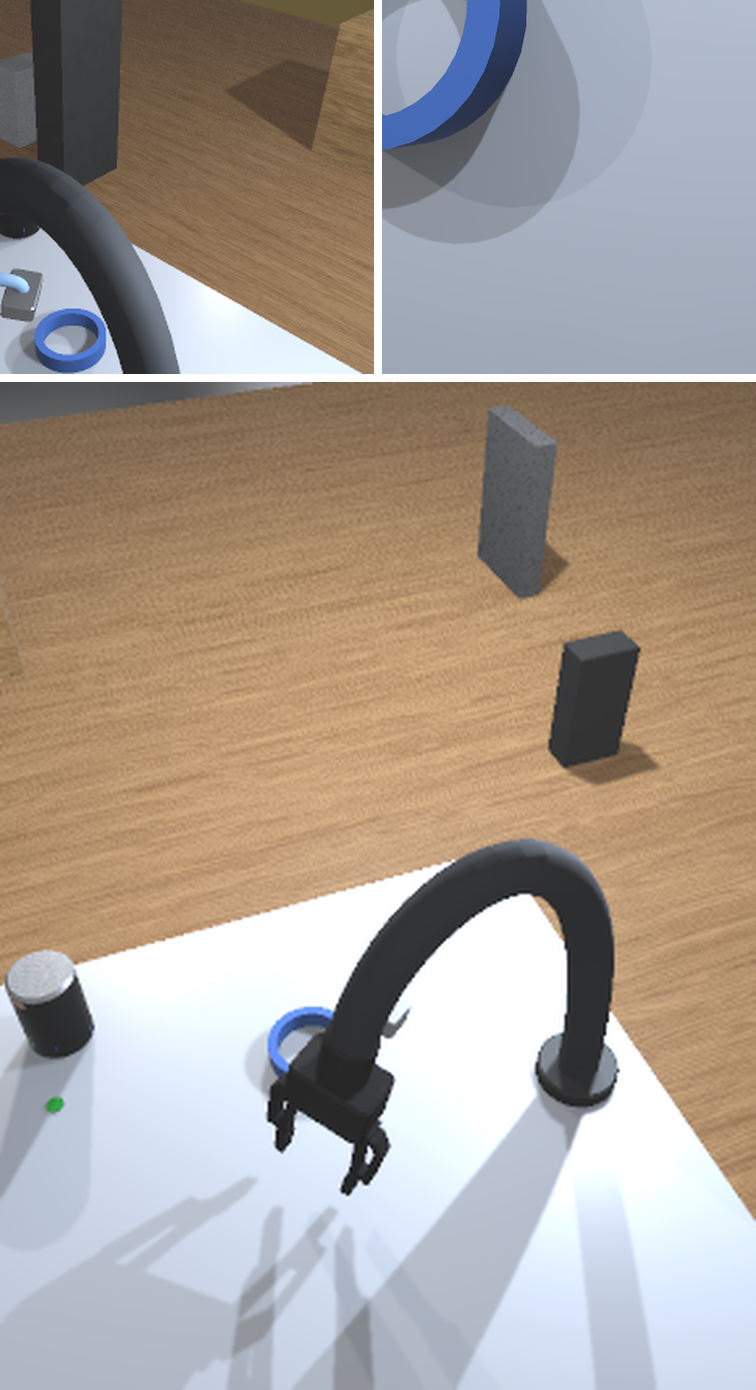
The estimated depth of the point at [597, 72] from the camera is 18 cm.
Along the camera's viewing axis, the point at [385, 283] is 21 cm out.
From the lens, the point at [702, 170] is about 17 cm away.
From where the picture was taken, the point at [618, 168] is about 18 cm away.
